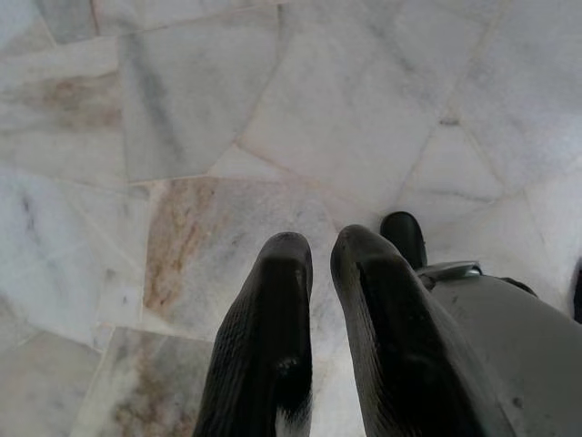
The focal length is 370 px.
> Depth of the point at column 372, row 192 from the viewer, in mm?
About 674 millimeters.
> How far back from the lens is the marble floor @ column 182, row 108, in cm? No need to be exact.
About 74 centimeters.
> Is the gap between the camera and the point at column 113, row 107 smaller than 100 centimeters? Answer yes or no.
Yes.
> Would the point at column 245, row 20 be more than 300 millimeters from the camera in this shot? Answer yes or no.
Yes.
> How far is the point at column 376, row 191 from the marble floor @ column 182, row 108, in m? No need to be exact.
About 0.42 meters.
